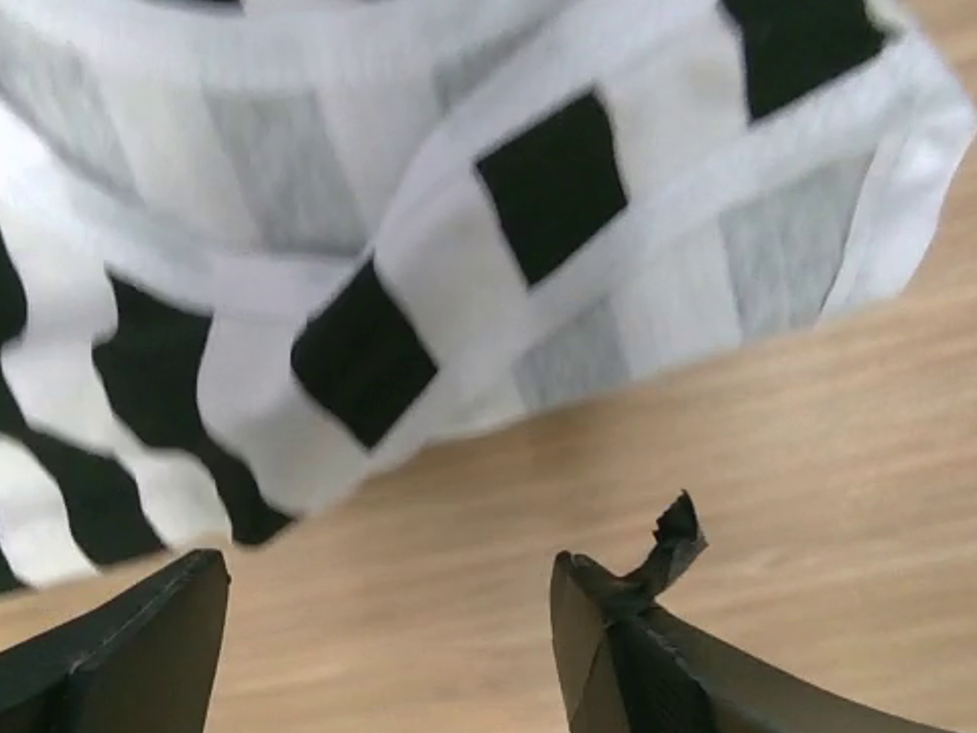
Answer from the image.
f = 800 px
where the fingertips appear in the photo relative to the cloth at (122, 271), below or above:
Below
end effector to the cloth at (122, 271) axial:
50 mm
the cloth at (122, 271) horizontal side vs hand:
Left
